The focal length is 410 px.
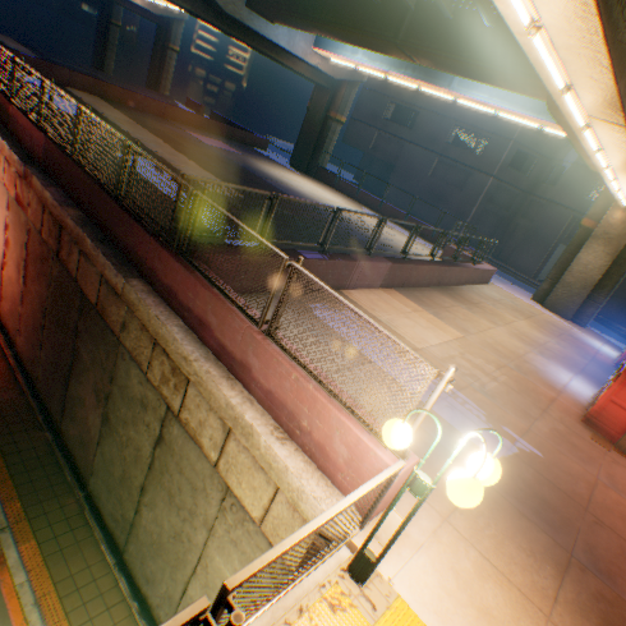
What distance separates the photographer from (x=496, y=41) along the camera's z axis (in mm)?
14231

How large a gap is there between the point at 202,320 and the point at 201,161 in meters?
16.6

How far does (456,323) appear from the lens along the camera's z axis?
13607mm

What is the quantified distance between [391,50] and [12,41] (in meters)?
34.7

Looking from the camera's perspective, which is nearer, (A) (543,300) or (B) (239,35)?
(A) (543,300)

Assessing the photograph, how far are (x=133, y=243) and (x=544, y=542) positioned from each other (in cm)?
874

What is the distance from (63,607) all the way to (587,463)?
11.2m

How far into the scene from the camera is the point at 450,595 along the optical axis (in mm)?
4487

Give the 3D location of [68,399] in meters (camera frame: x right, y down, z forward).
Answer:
(-6.40, 2.28, 10.75)

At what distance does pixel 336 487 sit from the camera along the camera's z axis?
5.18m

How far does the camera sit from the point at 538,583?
5.12 m

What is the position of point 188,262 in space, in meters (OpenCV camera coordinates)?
(-2.14, -0.85, 7.08)

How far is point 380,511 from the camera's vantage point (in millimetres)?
5131

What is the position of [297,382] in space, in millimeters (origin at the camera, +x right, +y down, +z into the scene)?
(-214, 955, 5518)

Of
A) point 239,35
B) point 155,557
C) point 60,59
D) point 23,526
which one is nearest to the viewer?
point 155,557

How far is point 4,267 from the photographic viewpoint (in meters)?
13.8

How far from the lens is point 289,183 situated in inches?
1028

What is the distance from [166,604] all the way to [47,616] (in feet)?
7.58

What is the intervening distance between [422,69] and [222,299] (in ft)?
68.4

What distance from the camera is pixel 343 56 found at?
24833 millimetres

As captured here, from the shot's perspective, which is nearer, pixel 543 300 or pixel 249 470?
pixel 249 470

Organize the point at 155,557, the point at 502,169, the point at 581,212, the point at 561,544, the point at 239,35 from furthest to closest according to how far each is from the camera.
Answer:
the point at 502,169 → the point at 581,212 → the point at 239,35 → the point at 155,557 → the point at 561,544
